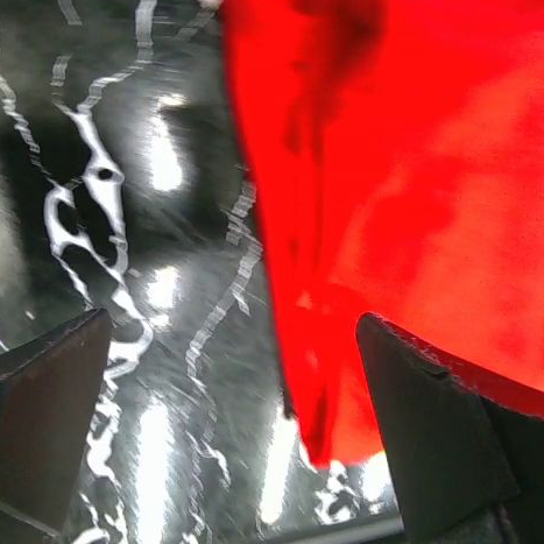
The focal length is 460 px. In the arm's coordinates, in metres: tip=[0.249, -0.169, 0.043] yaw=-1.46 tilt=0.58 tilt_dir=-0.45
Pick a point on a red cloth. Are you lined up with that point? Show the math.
Red cloth: pixel (425, 124)
Going straight down, the gripper lands at: (205, 285)
Gap right in the image: about 0.078 m
Gap up in the image: about 0.062 m
Image right, in the arm's axes = (cos(yaw), sin(yaw)) = (cos(-1.46), sin(-1.46)) = (0.111, -0.994)
Image up, in the arm's axes = (-sin(yaw), cos(yaw)) = (0.994, 0.111)
Move = gap right * image right + gap up * image up = 0.078 * (0.111, -0.994) + 0.062 * (0.994, 0.111) = (0.070, -0.071) m
Goal = tip + move = (0.249, -0.169) + (0.070, -0.071) = (0.319, -0.240) m
Length of the move = sqrt(0.070^2 + (-0.071)^2) = 0.100 m
Lined up (within 0.02 m)? 0.100 >= 0.02, so no
